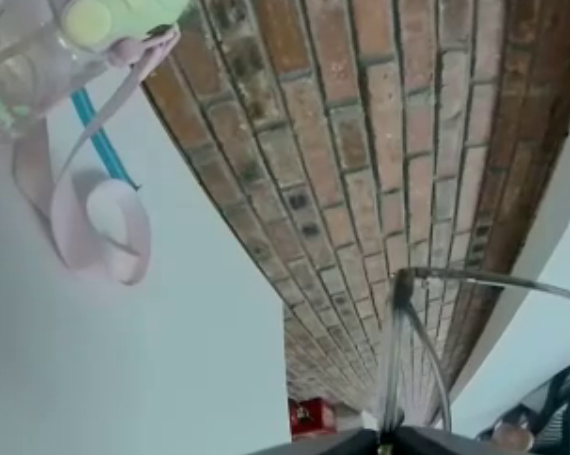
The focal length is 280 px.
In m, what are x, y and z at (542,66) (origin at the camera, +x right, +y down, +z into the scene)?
(0.404, -0.316, 0.347)

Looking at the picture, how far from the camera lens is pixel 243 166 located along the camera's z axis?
521 millimetres

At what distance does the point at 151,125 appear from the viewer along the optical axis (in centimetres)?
43.9

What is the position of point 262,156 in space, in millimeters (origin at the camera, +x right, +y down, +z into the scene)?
(-40, -119, 509)

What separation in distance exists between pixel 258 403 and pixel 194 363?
191mm

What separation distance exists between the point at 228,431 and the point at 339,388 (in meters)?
1.259

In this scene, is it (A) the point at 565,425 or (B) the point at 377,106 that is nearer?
(A) the point at 565,425

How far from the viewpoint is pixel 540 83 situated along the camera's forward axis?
1.202ft

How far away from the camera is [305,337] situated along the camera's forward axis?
3.169ft

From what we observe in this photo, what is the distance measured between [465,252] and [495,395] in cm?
161.1

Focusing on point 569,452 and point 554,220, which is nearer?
point 569,452

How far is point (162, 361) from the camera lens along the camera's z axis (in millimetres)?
329

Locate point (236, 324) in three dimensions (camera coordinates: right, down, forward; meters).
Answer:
(-0.096, 0.174, 0.523)

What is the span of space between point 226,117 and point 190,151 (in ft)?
0.280

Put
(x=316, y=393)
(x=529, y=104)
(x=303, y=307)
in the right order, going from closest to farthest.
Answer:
1. (x=529, y=104)
2. (x=303, y=307)
3. (x=316, y=393)

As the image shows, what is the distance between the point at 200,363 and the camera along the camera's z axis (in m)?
0.390

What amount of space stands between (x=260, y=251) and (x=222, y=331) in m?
0.228

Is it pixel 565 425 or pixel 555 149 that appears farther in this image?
pixel 555 149

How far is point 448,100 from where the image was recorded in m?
0.421

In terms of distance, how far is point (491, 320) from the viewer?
0.914 metres

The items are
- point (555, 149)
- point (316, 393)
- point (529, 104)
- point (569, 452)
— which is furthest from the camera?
point (316, 393)

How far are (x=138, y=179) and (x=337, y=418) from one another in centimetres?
192.7

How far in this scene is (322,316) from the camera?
0.876 meters
